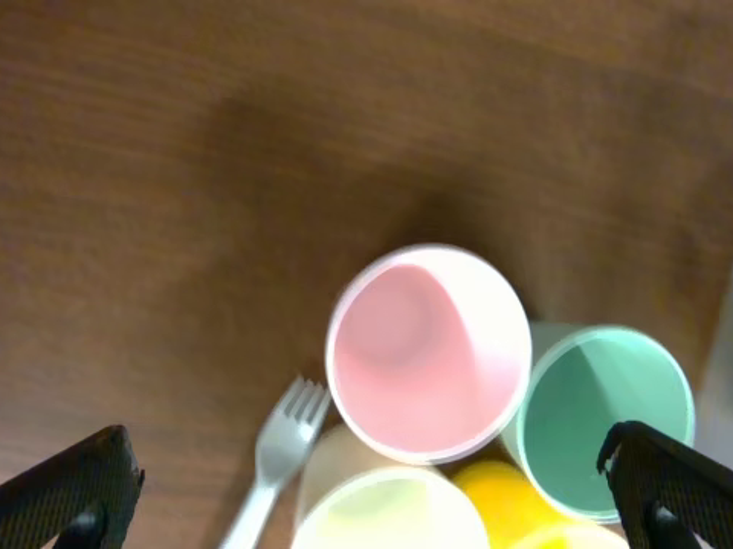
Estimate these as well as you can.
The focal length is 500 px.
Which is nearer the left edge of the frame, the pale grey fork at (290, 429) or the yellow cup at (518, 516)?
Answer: the pale grey fork
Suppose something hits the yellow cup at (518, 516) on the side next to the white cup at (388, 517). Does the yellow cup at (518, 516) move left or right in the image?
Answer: right
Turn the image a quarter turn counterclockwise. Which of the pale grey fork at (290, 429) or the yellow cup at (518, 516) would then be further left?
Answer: the pale grey fork
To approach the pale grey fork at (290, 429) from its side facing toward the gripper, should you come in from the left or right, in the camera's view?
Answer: right
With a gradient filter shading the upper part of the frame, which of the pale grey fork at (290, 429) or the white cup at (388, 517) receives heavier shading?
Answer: the pale grey fork
